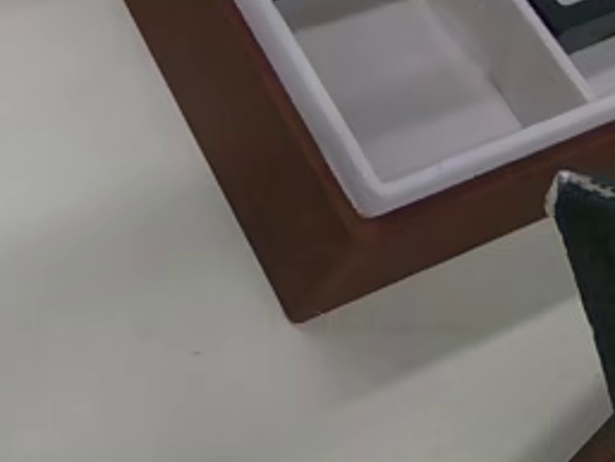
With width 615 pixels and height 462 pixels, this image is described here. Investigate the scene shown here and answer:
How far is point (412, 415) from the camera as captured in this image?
0.22 m

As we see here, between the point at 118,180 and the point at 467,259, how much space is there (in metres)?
0.09

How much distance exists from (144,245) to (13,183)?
0.04 meters

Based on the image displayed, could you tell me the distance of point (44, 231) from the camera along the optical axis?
0.22 m

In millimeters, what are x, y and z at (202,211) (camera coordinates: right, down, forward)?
(-26, -5, 230)

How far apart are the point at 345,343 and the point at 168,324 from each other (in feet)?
0.14

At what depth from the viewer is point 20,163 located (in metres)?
0.22

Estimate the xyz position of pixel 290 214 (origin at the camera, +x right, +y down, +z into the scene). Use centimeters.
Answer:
(-0.4, -0.4, 20.7)

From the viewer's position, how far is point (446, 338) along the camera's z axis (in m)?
0.23

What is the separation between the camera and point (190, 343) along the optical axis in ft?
0.71

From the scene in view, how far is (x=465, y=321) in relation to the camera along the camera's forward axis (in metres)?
0.24

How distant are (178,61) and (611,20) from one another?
0.12 metres

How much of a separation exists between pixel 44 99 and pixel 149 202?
0.126 ft

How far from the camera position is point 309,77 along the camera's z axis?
0.609 ft

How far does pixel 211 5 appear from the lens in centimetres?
20.4

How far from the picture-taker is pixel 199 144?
23.6cm

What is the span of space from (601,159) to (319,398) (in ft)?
0.27

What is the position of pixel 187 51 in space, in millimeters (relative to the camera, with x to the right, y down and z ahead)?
(-29, -44, 224)
